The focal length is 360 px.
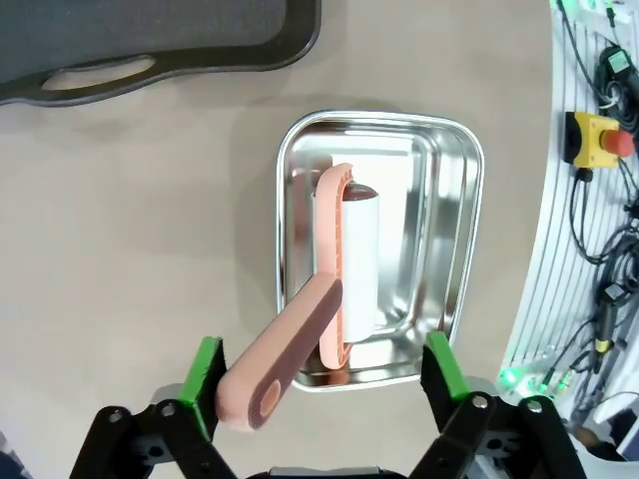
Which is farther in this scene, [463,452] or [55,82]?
[55,82]

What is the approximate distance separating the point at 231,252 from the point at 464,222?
163mm

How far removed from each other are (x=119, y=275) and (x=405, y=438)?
1.109 ft

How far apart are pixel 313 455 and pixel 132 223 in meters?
0.294

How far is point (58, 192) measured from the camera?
21.4 cm

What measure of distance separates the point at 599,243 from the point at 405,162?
1.718ft

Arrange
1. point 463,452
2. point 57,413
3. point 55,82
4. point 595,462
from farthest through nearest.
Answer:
point 595,462, point 57,413, point 55,82, point 463,452

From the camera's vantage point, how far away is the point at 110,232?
0.762ft

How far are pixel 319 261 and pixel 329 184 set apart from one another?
4.6cm

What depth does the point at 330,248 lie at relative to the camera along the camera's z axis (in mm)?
208

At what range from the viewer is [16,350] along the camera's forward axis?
24.4 centimetres

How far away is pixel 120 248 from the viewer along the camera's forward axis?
0.238m

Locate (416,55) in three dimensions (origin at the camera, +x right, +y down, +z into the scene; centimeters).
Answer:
(7.1, -13.8, 23.2)

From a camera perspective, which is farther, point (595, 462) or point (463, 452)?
point (595, 462)

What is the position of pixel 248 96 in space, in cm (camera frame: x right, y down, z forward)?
(-4.6, -9.8, 22.2)

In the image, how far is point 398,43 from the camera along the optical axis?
0.226 m

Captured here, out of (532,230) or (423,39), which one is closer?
(423,39)

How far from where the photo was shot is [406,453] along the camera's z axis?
0.374 m

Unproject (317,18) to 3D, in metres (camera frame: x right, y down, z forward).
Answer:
(-0.001, -0.134, 0.186)

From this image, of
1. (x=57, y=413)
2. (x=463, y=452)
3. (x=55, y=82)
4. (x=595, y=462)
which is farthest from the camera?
(x=595, y=462)

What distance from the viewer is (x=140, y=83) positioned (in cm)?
17.6

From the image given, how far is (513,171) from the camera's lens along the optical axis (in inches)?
10.89

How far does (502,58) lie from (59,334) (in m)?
0.437
